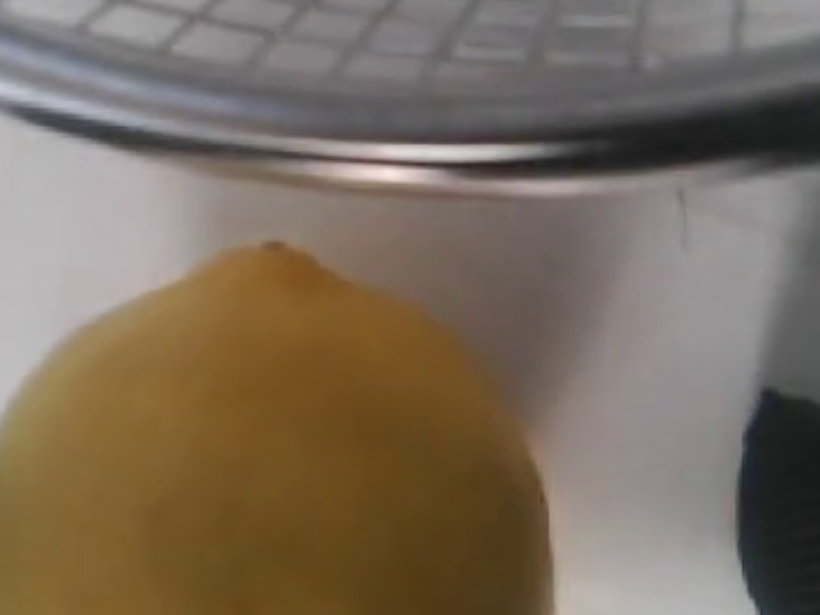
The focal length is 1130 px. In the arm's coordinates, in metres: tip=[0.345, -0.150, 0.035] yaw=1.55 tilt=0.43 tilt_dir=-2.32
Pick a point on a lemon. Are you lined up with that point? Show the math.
Lemon: at (256, 531)
Going straight down, the gripper lands at: (331, 479)
Offset right in the image: about 0.003 m
Offset up in the image: about 0.006 m, after correcting for the viewing angle (in raw pixels, the point is below the landing spot)
Image right, in the arm's axes = (cos(yaw), sin(yaw)) = (cos(1.55), sin(1.55)) = (0.021, 1.000)
Image up, in the arm's axes = (-sin(yaw), cos(yaw)) = (-1.000, 0.021)
Move = offset right * image right + offset up * image up = 0.003 * (0.021, 1.000) + 0.006 * (-1.000, 0.021) = (-0.006, 0.003) m
Target = tip + move = (0.345, -0.150) + (-0.006, 0.003) = (0.339, -0.147) m
Distance to move = sqrt((-0.006)^2 + 0.003^2) = 0.007 m
Lined up (within 0.02 m)? 0.007 < 0.02, so yes
